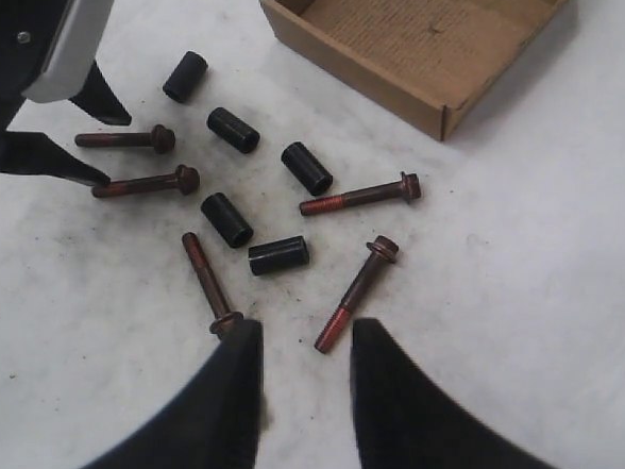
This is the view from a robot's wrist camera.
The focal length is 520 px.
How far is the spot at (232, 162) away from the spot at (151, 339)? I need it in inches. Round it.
5 in
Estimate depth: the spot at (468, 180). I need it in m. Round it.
0.32 m
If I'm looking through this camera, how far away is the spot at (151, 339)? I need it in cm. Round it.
32 cm
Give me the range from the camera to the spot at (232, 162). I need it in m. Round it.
0.35 m
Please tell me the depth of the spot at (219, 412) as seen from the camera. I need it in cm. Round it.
8 cm
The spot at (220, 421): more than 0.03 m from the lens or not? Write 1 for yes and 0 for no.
1
